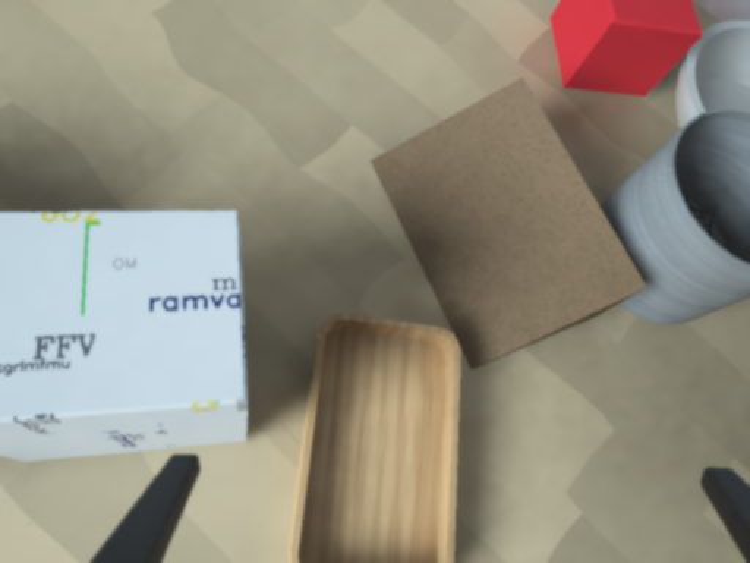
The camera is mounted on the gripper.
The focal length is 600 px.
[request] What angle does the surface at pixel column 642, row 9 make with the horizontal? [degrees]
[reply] 0°.
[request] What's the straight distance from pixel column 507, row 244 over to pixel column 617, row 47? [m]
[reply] 0.108 m.
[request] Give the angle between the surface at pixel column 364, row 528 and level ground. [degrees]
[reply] 0°.
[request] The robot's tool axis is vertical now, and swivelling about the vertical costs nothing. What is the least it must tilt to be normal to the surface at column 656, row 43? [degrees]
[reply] 90°.
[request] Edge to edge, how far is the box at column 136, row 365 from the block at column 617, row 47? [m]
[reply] 0.183 m.
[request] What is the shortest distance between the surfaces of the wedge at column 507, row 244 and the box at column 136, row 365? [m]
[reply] 0.070 m.
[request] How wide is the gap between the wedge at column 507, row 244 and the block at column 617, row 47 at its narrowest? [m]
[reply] 0.047 m.
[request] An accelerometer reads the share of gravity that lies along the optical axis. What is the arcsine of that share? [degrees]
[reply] 65°.
